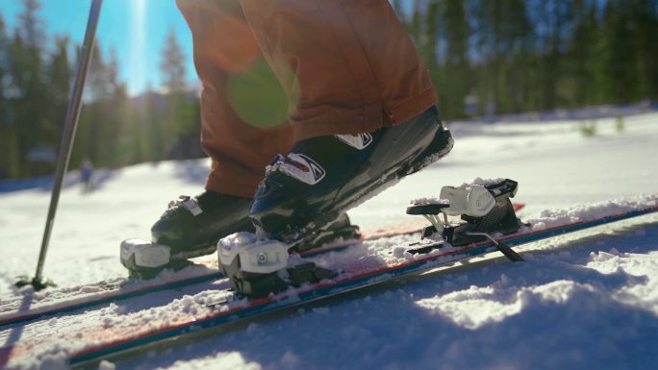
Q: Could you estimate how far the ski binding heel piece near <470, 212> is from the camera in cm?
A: Maybe 96.5 cm.
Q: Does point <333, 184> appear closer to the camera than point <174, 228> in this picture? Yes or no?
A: yes
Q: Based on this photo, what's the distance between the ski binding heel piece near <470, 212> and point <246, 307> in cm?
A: Roughly 34.8 cm.
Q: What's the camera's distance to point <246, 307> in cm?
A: Around 82.0 cm.
